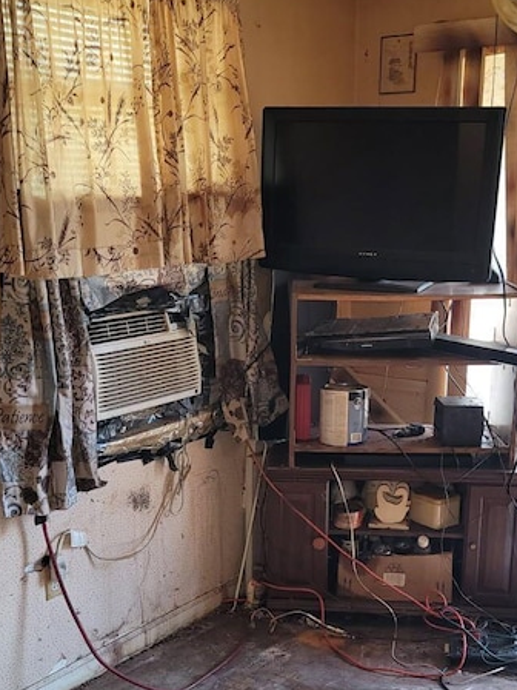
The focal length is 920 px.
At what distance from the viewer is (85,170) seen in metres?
2.66

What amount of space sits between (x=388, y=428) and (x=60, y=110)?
66.5 inches

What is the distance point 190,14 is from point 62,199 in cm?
83

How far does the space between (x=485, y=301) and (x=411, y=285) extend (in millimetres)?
454

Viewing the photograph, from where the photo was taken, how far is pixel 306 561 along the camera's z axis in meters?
3.42

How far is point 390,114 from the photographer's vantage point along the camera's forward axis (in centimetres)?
320

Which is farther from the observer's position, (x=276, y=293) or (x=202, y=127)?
(x=276, y=293)

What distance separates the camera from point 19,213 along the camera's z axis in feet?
8.22

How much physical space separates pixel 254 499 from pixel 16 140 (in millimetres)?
1665

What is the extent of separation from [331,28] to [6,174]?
1773mm

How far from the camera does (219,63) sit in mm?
3132

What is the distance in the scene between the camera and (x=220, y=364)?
132 inches

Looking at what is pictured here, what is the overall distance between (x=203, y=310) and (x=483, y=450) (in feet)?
3.66

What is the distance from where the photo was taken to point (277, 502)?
342 centimetres

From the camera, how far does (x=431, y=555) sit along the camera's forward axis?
11.0 ft

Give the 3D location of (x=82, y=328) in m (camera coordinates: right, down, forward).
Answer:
(-0.52, -0.04, 2.71)

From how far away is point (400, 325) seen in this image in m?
3.36

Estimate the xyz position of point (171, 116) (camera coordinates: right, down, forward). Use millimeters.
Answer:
(-274, -711, 2958)

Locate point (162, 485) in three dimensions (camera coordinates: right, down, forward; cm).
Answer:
(-34, 50, 321)

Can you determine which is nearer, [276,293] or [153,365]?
[153,365]
